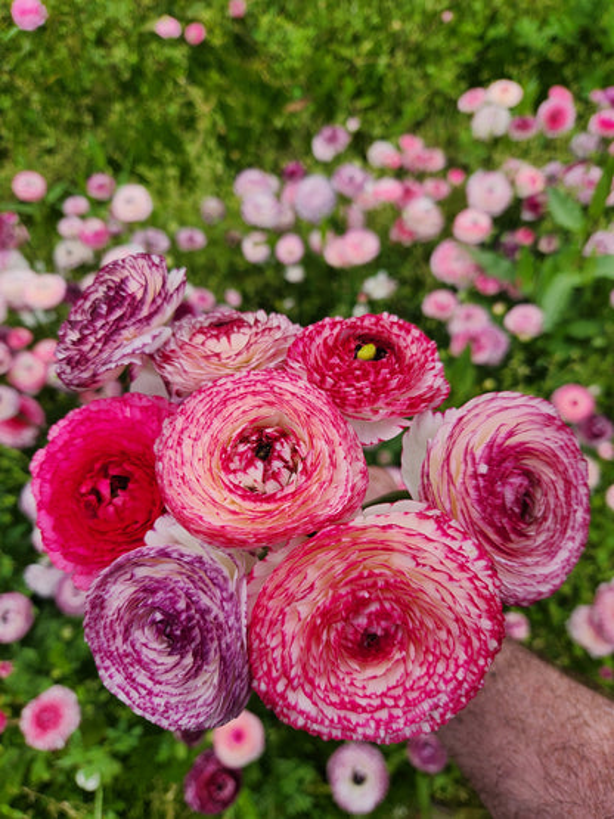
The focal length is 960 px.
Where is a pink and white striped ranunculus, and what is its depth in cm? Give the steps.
Location: (375, 626)
Edge pixels: (260, 697), (487, 558)
Span in pixels = √((487 - 260)² + (697 - 558)²) = 266 px
Actual span ≈ 9.1 cm
Depth = focal length · actual span / span in pixels = 960 · 9.1 / 266 = 32.8 cm
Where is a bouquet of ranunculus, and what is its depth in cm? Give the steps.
Location: (288, 515)
Edge pixels: (49, 436), (545, 595)
Span in pixels = √((545 - 49)² + (595 - 436)²) = 521 px
Actual span ≈ 18.7 cm
Depth = focal length · actual span / span in pixels = 960 · 18.7 / 521 = 34.5 cm
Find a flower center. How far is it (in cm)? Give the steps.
Location: (266, 459)
Edge pixels: (228, 470), (303, 449)
Span in pixels = √((303 - 228)² + (470 - 449)²) = 78 px
Actual span ≈ 2.9 cm
Depth = focal length · actual span / span in pixels = 960 · 2.9 / 78 = 35.7 cm
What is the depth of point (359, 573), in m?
0.334
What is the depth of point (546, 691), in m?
0.515
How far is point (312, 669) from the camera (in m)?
0.331
